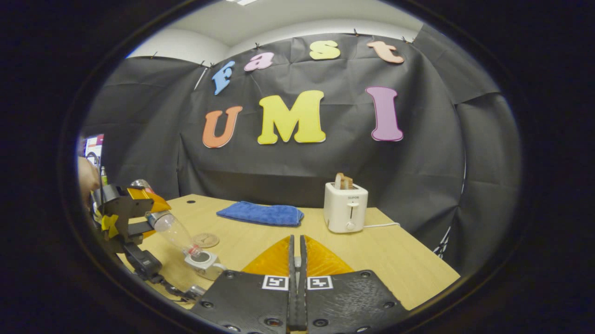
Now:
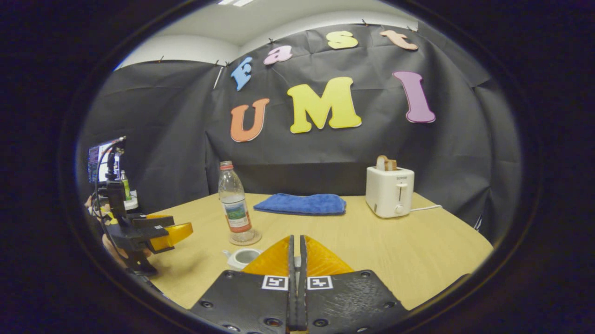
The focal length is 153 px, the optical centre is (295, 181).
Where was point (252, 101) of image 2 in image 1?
[226, 107]
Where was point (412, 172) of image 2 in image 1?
[366, 192]
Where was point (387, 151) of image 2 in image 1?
[348, 168]
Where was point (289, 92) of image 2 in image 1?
[261, 102]
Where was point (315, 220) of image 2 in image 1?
[269, 231]
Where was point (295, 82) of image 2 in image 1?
[269, 92]
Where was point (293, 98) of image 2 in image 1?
[263, 109]
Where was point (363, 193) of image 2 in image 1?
[322, 206]
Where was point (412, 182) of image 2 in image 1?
[365, 201]
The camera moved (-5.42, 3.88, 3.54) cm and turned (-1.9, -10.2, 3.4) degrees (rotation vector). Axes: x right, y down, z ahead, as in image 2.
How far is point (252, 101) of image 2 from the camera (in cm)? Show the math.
Same point in image 1: (226, 107)
Lens distortion: too large to triangulate
Depth ≈ 89.6 cm
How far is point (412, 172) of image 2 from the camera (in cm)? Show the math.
Same point in image 1: (366, 192)
Lens distortion: too large to triangulate
Depth ≈ 36.8 cm
